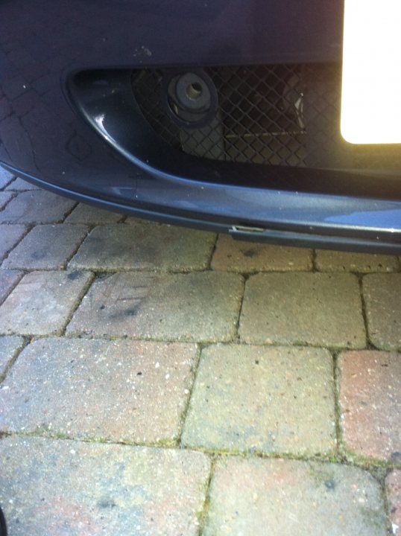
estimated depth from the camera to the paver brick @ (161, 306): 111cm
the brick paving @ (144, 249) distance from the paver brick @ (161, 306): 15cm
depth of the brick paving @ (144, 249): 123cm
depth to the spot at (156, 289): 114cm
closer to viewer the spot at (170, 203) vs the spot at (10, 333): The spot at (170, 203)
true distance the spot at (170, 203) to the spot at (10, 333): 32cm
